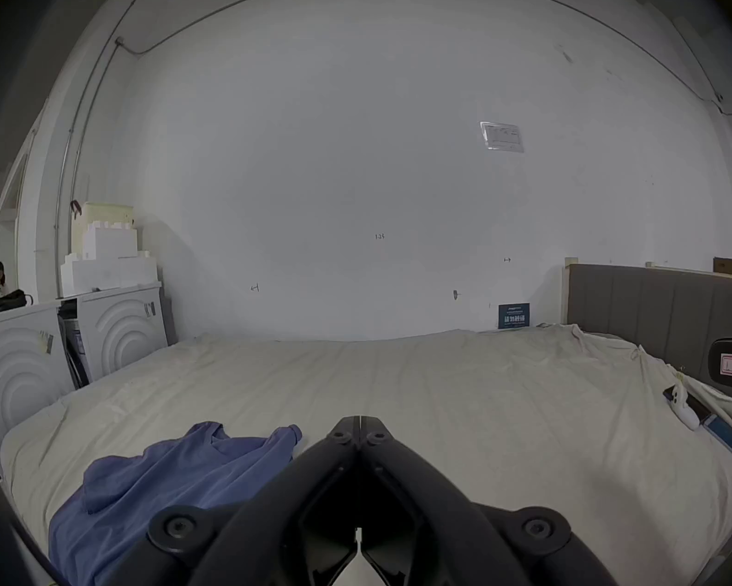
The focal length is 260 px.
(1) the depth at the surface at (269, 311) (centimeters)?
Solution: 124.9 cm
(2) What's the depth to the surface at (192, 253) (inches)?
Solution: 49.5 in
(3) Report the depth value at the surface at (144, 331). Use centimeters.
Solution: 102.2 cm
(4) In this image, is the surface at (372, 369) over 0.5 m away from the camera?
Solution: yes
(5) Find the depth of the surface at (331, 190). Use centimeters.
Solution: 116.3 cm
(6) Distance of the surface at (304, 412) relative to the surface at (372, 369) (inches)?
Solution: 11.8 in
